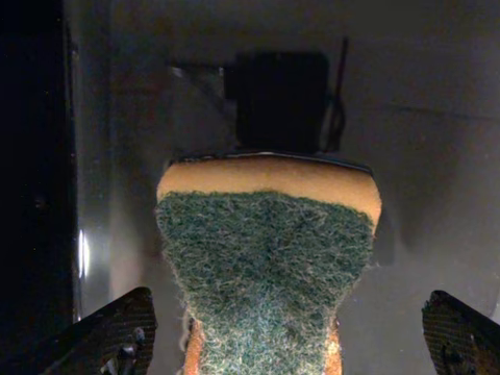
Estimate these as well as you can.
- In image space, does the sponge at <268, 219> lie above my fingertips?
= yes
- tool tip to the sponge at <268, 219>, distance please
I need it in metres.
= 0.030
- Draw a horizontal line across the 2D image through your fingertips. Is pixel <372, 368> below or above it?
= below
